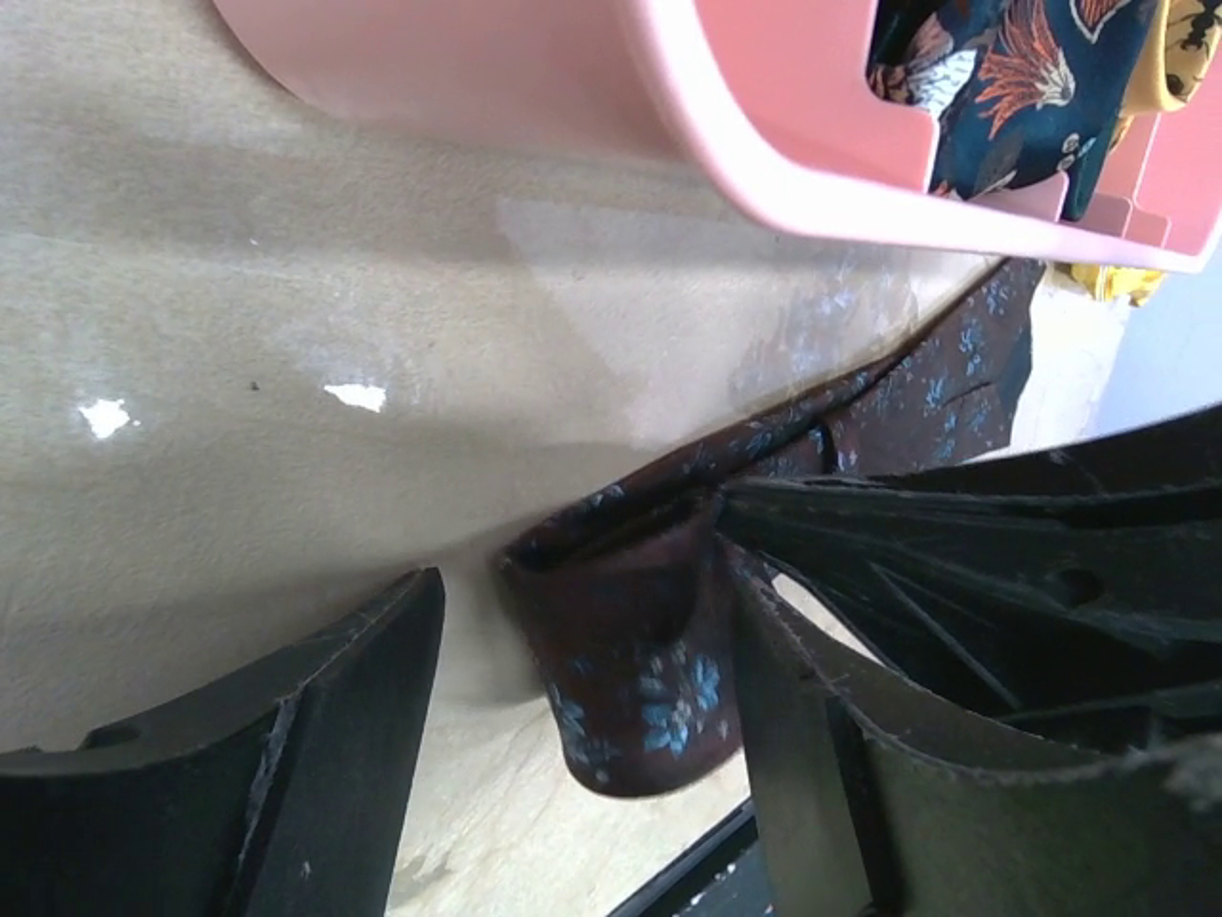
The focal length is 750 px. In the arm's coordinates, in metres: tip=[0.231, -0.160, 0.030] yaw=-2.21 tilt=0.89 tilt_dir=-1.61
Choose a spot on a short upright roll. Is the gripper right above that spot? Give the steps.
Short upright roll: at (650, 669)
Spot straight below the gripper: (562, 577)
Gap right in the picture: about 0.010 m
Gap up in the picture: about -0.020 m
Picture right, in the arm's axes = (cos(yaw), sin(yaw)) = (cos(-2.21), sin(-2.21)) = (-0.597, -0.803)
Picture up, in the arm's axes = (-sin(yaw), cos(yaw)) = (0.803, -0.597)
Move = gap right * picture right + gap up * picture up = 0.010 * (-0.597, -0.803) + (-0.020) * (0.803, -0.597) = (-0.022, 0.004) m
Target = tip + move = (0.231, -0.160) + (-0.022, 0.004) = (0.209, -0.156) m
Distance to move = sqrt((-0.022)^2 + 0.004^2) = 0.022 m
Lined up (within 0.02 m)? 0.022 >= 0.02, so no
